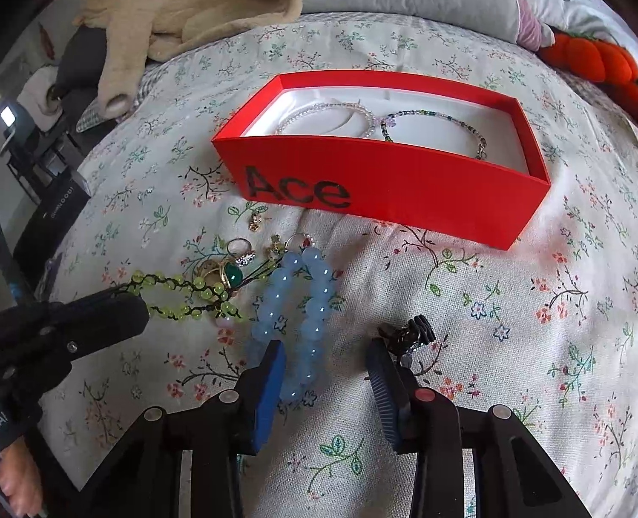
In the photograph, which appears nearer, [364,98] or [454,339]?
[454,339]

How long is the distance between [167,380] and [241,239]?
0.099 meters

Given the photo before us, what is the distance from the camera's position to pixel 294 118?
0.167 meters

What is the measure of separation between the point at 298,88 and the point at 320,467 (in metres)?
0.239

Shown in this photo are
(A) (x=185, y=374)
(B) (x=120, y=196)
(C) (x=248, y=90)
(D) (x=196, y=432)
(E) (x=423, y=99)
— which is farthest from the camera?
(C) (x=248, y=90)

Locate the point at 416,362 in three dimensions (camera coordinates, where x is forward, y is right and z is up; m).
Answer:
(0.108, 0.045, -0.047)

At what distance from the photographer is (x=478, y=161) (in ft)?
0.291

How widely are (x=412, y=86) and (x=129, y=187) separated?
27.2 cm

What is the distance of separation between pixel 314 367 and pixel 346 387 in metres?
0.018

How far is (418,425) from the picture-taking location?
6.4cm

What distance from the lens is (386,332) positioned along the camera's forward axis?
0.379ft

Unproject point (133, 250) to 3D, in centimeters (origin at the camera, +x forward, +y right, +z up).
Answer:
(17.7, -15.3, 1.0)

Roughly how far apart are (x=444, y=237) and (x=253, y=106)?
0.149 m

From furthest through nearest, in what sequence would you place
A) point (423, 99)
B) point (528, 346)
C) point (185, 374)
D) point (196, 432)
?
point (423, 99)
point (185, 374)
point (528, 346)
point (196, 432)

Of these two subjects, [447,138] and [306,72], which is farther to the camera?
[306,72]

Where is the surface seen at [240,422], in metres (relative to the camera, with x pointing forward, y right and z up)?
(0.067, -0.025, -0.050)

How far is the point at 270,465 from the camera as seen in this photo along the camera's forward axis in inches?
3.55

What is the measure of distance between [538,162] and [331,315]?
13.1 cm

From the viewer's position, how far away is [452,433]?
0.054 m

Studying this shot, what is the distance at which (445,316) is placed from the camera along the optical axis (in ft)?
0.382

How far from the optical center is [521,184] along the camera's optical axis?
0.279 feet

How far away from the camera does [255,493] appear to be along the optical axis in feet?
0.273

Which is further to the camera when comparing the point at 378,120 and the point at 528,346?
the point at 378,120
